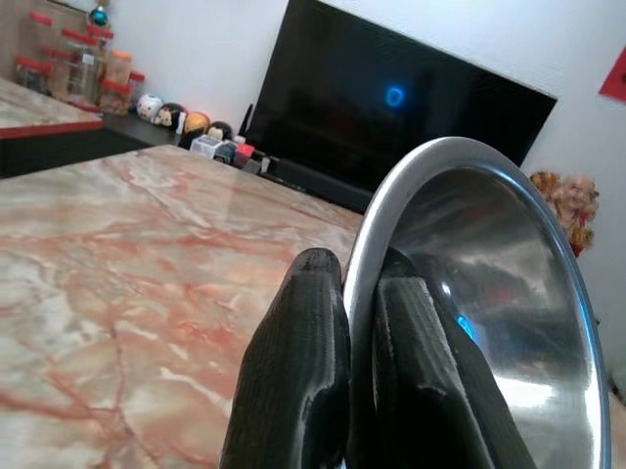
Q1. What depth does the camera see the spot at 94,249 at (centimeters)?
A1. 43.6 cm.

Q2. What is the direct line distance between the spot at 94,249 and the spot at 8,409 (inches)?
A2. 8.5 in.

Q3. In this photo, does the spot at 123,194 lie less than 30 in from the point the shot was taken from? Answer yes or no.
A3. Yes.

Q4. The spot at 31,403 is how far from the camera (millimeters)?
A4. 256 mm.

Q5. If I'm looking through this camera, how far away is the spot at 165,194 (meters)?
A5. 0.651 m.

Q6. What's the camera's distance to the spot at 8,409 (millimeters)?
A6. 248 mm.

